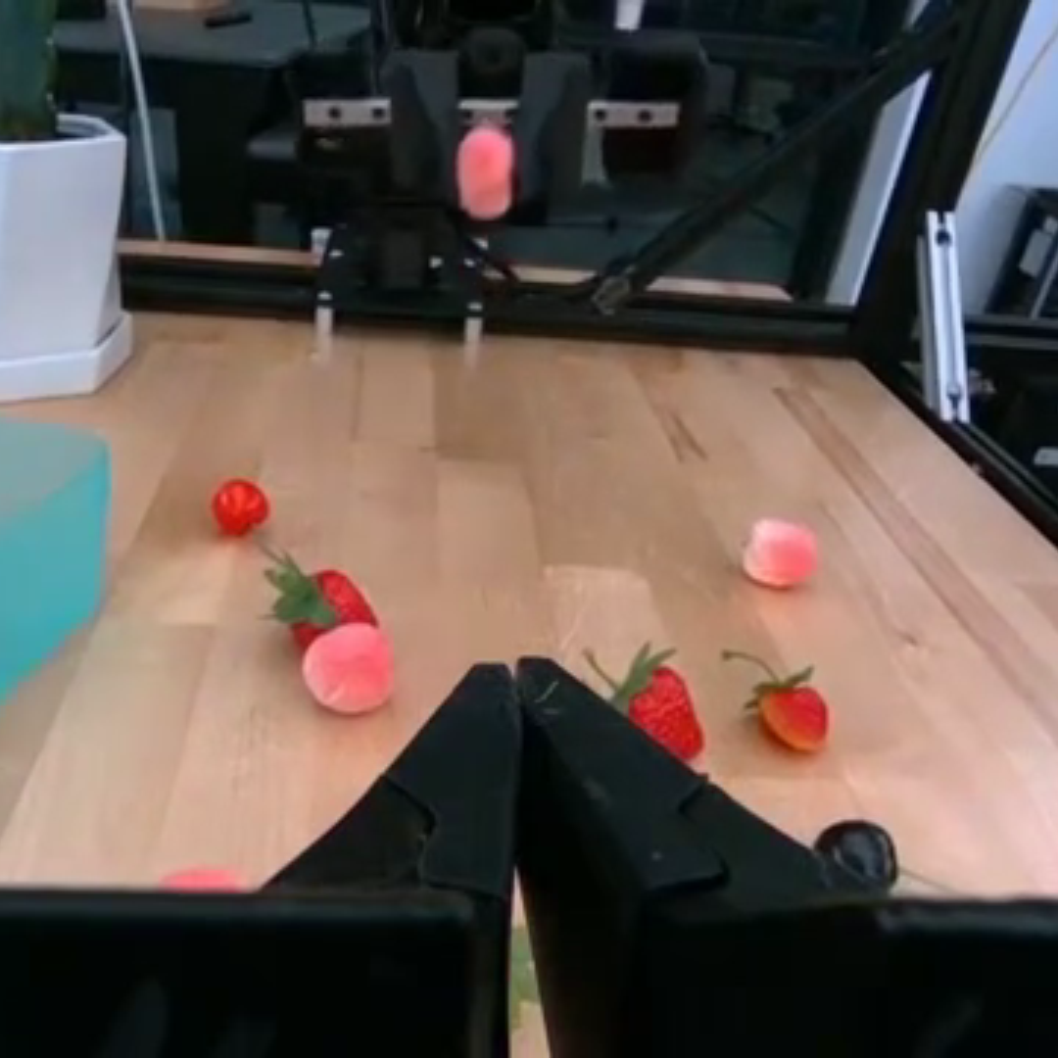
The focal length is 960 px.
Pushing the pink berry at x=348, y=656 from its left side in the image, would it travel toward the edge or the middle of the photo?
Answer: The middle.
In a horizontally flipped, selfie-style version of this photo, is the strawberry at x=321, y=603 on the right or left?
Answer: Right.
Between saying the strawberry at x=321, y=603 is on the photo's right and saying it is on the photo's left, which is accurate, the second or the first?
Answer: The second.
